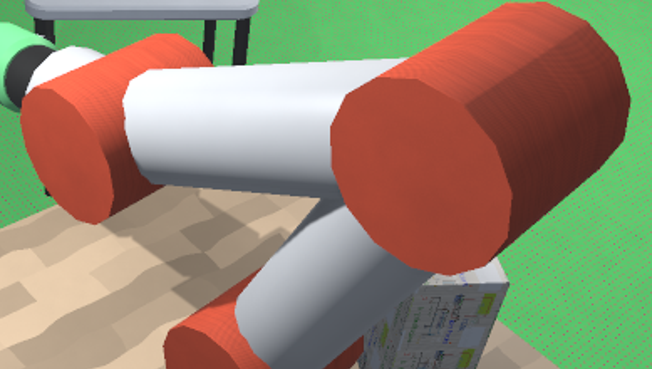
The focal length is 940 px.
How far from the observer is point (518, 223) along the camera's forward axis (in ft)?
1.326

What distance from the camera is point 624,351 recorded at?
1863 mm

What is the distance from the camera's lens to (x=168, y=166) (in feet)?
1.810

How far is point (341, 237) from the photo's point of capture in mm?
496

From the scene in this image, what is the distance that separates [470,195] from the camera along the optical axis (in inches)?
15.88

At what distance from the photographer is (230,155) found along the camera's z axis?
51.0 centimetres

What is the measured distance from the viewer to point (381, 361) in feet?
2.355
